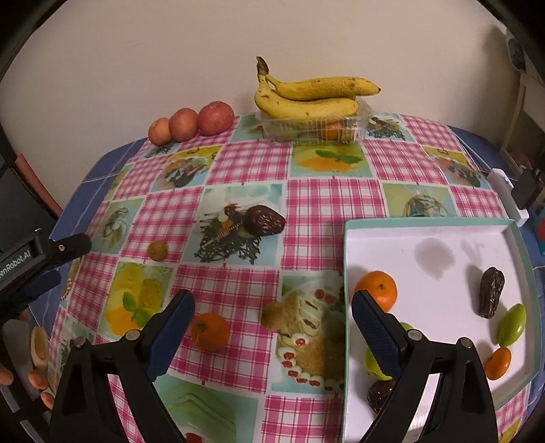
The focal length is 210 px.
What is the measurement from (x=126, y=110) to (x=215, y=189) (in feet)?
1.54

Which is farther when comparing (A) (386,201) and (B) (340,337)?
(A) (386,201)

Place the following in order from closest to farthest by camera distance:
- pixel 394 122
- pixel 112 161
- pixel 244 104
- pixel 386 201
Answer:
pixel 386 201, pixel 394 122, pixel 244 104, pixel 112 161

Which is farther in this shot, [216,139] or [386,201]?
[216,139]

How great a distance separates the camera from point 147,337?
2.54 inches

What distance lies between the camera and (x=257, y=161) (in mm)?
300

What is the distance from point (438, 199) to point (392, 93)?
0.916 ft

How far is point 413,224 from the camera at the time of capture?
0.18m

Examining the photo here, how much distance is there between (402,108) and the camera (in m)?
0.34

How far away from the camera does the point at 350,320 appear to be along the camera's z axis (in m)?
0.16

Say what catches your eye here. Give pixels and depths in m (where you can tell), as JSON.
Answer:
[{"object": "date", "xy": [490, 296]}, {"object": "checked tablecloth", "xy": [316, 204], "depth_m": 0.241}]

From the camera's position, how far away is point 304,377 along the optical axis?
0.15 metres

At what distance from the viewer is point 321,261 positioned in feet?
0.67

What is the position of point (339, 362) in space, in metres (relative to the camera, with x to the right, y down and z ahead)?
(0.058, 0.110, 0.148)

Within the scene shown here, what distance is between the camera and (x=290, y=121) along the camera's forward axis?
0.27m

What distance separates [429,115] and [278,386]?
57.4 cm

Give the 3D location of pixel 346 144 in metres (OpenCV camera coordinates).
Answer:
(0.120, -0.143, 0.298)

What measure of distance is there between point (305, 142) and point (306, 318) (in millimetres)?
264
